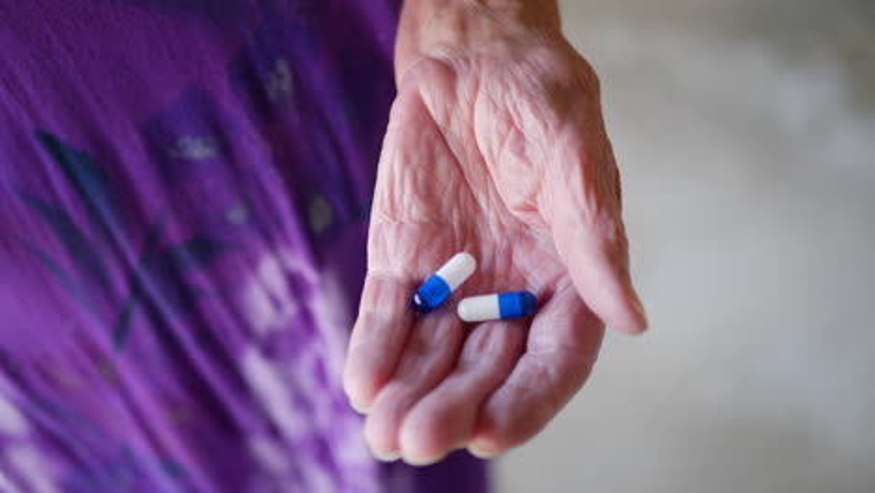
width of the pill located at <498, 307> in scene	0.6 centimeters
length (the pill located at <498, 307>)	1.9 centimeters
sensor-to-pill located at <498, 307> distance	25.7 centimeters
